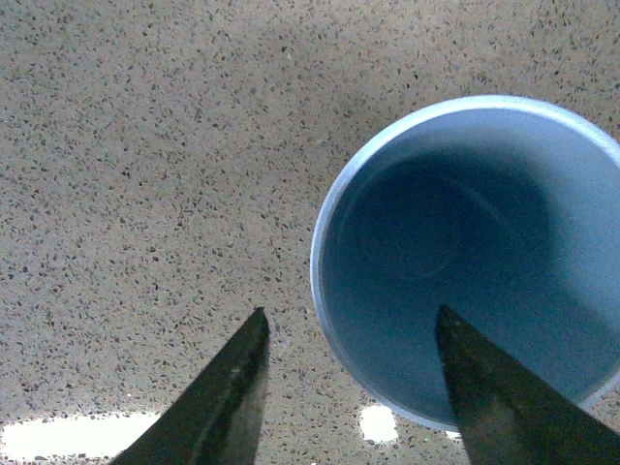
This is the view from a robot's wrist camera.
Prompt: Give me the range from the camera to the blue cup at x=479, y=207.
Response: 6.6 inches

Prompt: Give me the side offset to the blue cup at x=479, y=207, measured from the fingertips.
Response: right 2.6 inches

